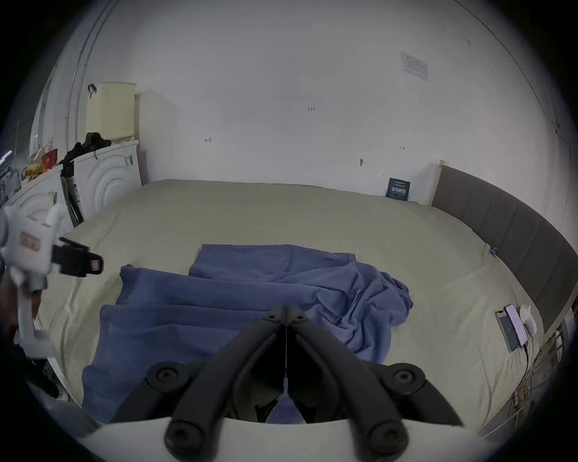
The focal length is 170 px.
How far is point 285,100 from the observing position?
0.79 metres

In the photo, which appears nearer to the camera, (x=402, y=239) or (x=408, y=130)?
(x=402, y=239)

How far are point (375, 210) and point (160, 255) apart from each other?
31.43 inches

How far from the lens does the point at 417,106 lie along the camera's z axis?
2.257ft

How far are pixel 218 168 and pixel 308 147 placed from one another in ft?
1.95

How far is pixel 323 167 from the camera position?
3.186 ft

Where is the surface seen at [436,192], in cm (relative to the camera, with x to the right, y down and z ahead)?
(100.1, -26.8, 86.4)

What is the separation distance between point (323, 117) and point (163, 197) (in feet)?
3.15

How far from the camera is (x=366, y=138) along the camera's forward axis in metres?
0.86

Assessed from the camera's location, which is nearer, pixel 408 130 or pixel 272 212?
pixel 272 212

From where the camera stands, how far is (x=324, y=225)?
1.735ft

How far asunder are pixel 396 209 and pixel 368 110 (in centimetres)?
60.5

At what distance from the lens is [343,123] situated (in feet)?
2.73

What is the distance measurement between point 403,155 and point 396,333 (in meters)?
1.08

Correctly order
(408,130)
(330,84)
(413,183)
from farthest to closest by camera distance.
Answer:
(413,183) > (408,130) > (330,84)

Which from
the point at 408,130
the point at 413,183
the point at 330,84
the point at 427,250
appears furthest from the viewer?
the point at 413,183

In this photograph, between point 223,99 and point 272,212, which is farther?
point 223,99

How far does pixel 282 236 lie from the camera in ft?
1.50

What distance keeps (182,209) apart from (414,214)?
103.8 centimetres

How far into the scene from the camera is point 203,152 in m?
0.96

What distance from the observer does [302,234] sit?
47.3 centimetres

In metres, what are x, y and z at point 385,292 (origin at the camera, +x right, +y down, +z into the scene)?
(0.155, 0.099, 0.236)

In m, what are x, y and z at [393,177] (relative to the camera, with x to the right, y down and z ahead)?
(0.687, -0.351, 0.953)
